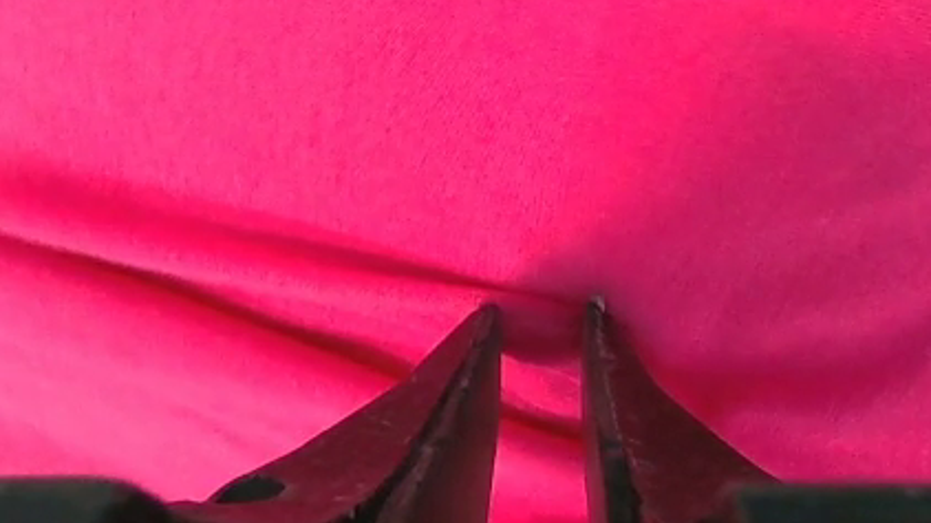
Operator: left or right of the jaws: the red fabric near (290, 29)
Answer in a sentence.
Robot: To line up with the red fabric near (290, 29), the gripper must shift left.
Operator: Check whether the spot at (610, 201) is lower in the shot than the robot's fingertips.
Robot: No.
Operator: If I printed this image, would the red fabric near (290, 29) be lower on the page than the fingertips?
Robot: No.
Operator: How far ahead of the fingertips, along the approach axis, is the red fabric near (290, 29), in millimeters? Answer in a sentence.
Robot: To be level with the red fabric near (290, 29), the gripper must still advance 22 mm.
